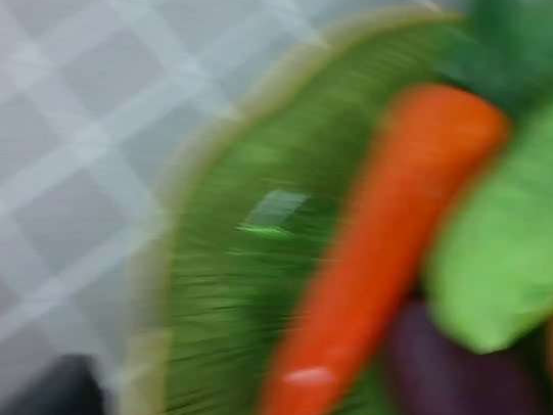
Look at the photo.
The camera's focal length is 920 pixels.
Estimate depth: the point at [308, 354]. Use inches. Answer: 11.4 in
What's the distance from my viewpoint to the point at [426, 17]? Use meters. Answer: 0.323 m
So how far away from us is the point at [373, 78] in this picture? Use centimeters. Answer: 32.3 cm
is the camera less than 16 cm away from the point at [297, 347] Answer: no
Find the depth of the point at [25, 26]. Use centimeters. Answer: 35.7 cm
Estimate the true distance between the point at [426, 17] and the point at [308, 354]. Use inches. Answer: 4.9 in
